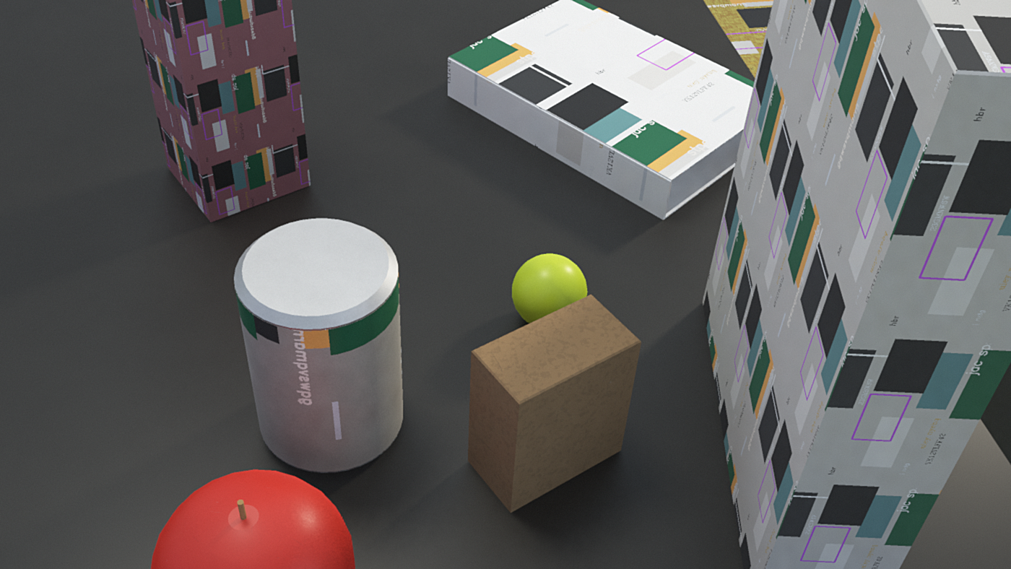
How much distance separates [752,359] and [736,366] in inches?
1.29

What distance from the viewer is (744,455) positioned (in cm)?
51.4

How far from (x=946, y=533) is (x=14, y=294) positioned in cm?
52.2

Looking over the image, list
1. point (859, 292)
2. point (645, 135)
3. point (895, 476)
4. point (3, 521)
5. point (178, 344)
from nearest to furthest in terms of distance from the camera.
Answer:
point (859, 292)
point (895, 476)
point (3, 521)
point (178, 344)
point (645, 135)

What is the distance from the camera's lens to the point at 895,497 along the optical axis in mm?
429

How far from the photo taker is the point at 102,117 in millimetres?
750

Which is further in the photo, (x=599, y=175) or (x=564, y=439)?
(x=599, y=175)

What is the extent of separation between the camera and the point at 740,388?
0.530m

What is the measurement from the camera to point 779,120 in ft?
1.579

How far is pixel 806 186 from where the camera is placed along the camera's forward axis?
1.420 ft

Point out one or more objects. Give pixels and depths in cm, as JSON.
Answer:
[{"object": "ball", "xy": [547, 286], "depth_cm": 58.8}, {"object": "can", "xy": [323, 342], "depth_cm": 46.8}]

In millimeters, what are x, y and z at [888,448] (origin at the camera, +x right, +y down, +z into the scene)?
(146, 63, 408)

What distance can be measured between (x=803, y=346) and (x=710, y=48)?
1.576ft

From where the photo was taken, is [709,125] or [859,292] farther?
[709,125]

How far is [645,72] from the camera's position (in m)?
0.763

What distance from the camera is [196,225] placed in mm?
670

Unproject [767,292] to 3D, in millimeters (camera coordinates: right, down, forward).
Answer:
(119, 3, 486)

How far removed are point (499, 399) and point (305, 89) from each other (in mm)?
388
